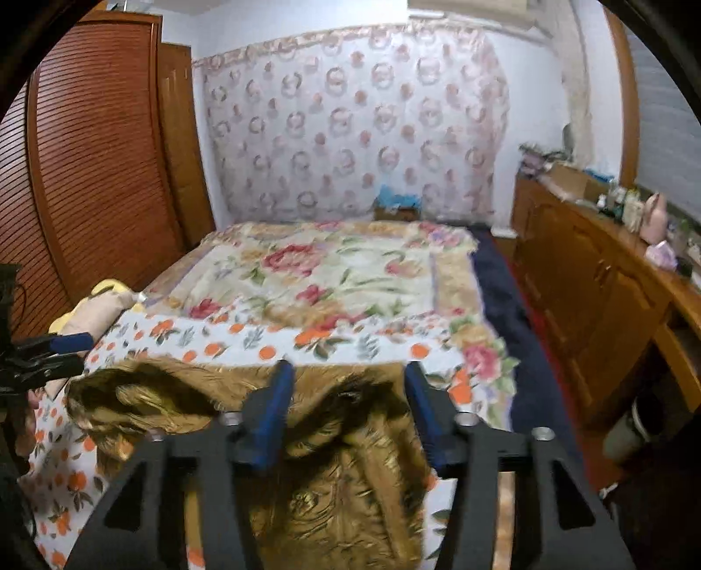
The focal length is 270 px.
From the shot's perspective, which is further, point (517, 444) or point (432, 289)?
point (432, 289)

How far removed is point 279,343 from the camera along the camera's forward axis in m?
0.341

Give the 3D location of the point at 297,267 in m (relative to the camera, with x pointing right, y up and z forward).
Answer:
(-0.198, 0.127, 1.056)

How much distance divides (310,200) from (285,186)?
0.773 feet

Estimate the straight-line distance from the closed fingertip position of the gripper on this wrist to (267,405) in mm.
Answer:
56

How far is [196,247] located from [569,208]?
6.717 feet

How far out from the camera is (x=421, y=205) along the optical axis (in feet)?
6.198

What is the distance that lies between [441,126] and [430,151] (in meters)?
0.209

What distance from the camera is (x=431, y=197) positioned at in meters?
1.840

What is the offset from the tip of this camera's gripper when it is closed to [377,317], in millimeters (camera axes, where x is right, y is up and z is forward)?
(82, -12, 641)

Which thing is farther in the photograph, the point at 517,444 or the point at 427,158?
the point at 427,158

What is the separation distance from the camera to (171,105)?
95.5 cm

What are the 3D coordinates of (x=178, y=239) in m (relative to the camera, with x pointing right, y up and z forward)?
(-0.895, 0.323, 1.221)

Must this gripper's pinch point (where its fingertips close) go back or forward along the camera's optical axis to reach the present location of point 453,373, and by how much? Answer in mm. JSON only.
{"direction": "forward", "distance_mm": 165}

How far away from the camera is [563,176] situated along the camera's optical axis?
105.4 cm

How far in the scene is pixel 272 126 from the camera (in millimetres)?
1701

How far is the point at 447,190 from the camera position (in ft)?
5.841

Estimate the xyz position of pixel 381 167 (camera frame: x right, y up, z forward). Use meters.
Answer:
(0.245, 0.956, 1.798)

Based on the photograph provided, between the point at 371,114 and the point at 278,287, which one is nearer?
the point at 278,287

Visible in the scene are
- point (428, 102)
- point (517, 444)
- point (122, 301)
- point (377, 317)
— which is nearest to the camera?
point (517, 444)

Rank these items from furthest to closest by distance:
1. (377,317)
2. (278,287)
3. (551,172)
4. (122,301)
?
(551,172) > (278,287) > (377,317) > (122,301)

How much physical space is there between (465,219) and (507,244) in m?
0.376

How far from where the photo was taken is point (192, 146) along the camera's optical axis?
1.551m

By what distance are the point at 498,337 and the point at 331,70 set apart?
193.5 cm

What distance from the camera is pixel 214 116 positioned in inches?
65.68

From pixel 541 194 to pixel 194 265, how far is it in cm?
197.3

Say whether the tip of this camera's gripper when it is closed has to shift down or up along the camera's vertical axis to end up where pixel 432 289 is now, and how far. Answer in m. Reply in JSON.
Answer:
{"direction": "up", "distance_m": 0.071}
